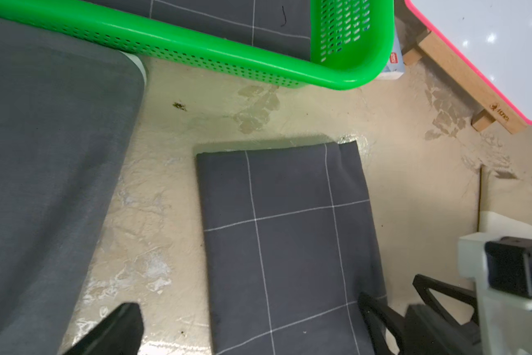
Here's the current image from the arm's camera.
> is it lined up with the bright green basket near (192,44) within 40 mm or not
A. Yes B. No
B. No
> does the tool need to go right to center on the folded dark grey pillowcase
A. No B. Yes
B. Yes
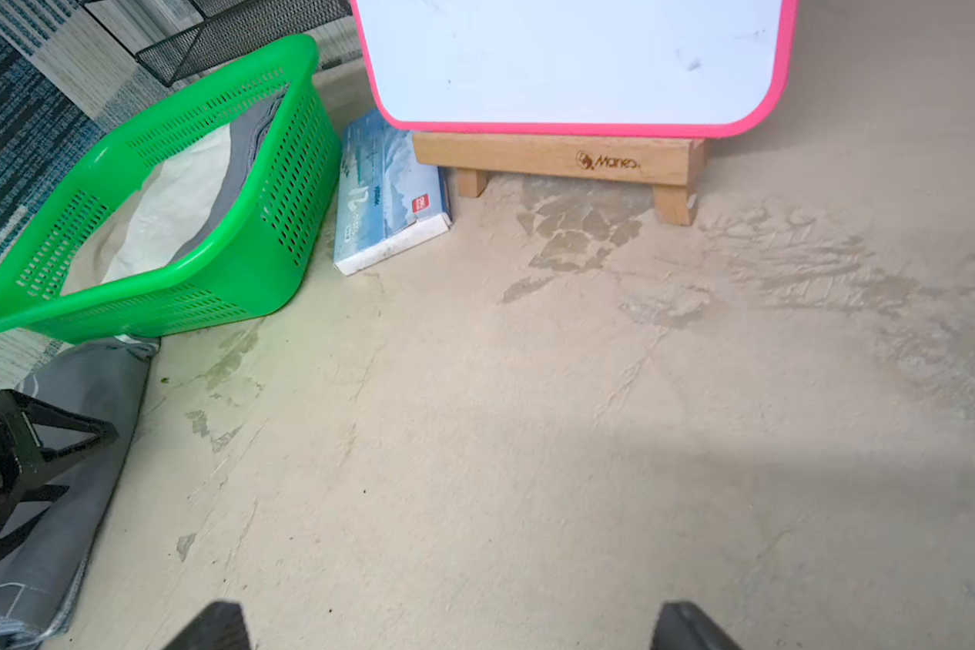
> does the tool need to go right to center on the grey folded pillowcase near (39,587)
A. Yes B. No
B. No
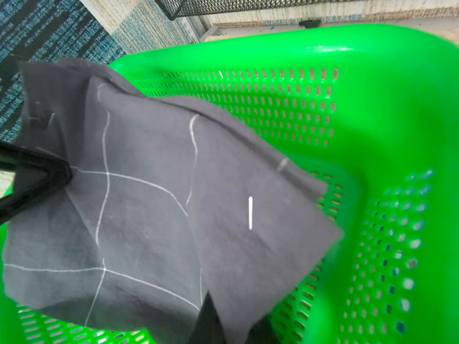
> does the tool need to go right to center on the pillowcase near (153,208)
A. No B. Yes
A. No
